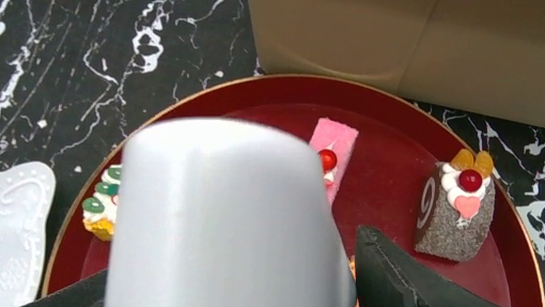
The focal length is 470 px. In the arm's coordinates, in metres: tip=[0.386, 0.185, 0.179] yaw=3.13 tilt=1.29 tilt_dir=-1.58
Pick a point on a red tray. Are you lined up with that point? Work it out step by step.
Red tray: pixel (404, 141)
Going straight down, the gripper lands at: (272, 236)
Gap right in the picture ~ 0.090 m
Gap up in the picture ~ 0.118 m
Picture right, in the arm's axes = (cos(yaw), sin(yaw)) = (cos(3.13), sin(3.13)) = (-1.000, 0.012)
Picture up, in the arm's axes = (-sin(yaw), cos(yaw)) = (-0.012, -1.000)
Move = gap right * picture right + gap up * picture up = 0.090 * (-1.000, 0.012) + 0.118 * (-0.012, -1.000) = (-0.091, -0.117) m
Target = tip + move = (0.386, 0.185) + (-0.091, -0.117) = (0.295, 0.068) m
Length of the move = sqrt((-0.091)**2 + (-0.117)**2) = 0.148 m
Lined up (within 0.02 m)? 0.148 >= 0.02, so no
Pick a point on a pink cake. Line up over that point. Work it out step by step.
Pink cake: pixel (331, 139)
Going straight down, the gripper lands at: (272, 236)
Gap right in the picture ~ 0.033 m
Gap up in the picture ~ 0.101 m
Picture right, in the arm's axes = (cos(yaw), sin(yaw)) = (cos(3.13), sin(3.13)) = (-1.000, 0.012)
Picture up, in the arm's axes = (-sin(yaw), cos(yaw)) = (-0.012, -1.000)
Move = gap right * picture right + gap up * picture up = 0.033 * (-1.000, 0.012) + 0.101 * (-0.012, -1.000) = (-0.034, -0.101) m
Target = tip + move = (0.386, 0.185) + (-0.034, -0.101) = (0.352, 0.084) m
Length of the move = sqrt((-0.034)**2 + (-0.101)**2) = 0.107 m
Lined up to begin with (within 0.02 m)? 0.107 >= 0.02, so no
